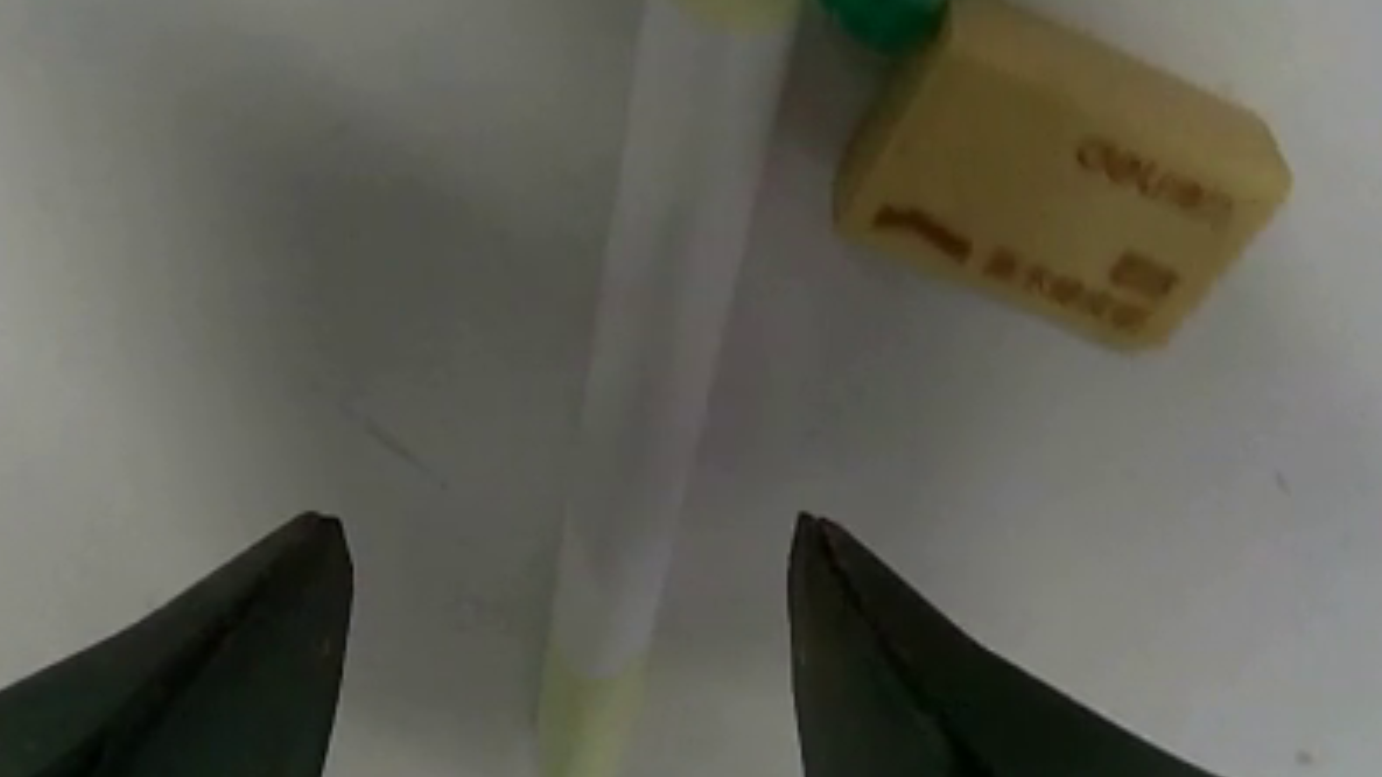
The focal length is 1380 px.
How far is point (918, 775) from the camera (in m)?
0.09
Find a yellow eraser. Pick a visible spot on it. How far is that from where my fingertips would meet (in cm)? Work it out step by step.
Where the fingertips would meet: at (565, 545), depth ~ 14.9 cm
Yellow eraser: at (1030, 162), depth ~ 11.4 cm
Ahead = object depth - fingertip depth = 11.4 - 14.9 = -3.5 cm
Right of the fingertips ~ 4.0 cm
Down from the fingertips ~ -3.6 cm
Distance = sqrt(ahead**2 + right**2 + down**2) = sqrt((-3.5)**2 + 4.0**2 + (-3.6)**2) = 6.4 cm
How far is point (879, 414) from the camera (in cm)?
14.8
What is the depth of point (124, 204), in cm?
14.3
